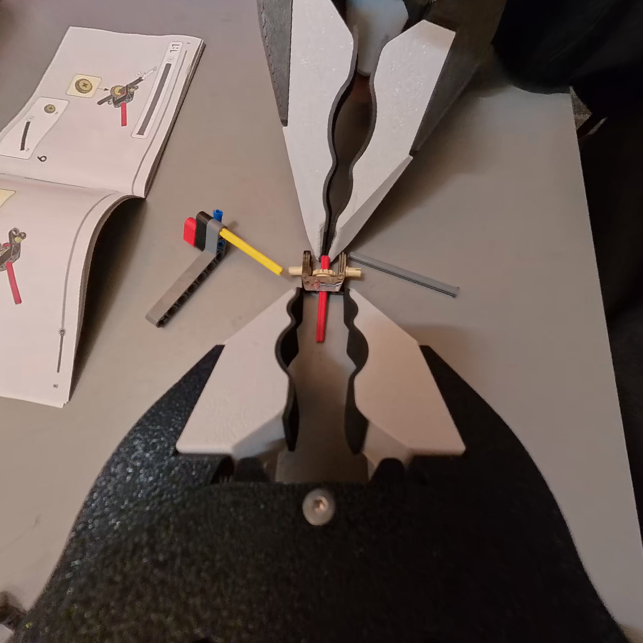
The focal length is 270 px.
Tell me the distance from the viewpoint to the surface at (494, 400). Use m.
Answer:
Roughly 0.140 m.
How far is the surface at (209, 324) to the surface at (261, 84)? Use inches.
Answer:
They're about 7.0 in apart.
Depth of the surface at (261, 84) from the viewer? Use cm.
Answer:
Looks like 19.3 cm.
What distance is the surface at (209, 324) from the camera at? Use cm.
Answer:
Looks like 15.0 cm.
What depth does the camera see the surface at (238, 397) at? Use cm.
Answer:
Looks like 7.6 cm.
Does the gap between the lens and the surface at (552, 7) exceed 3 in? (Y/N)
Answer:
Y
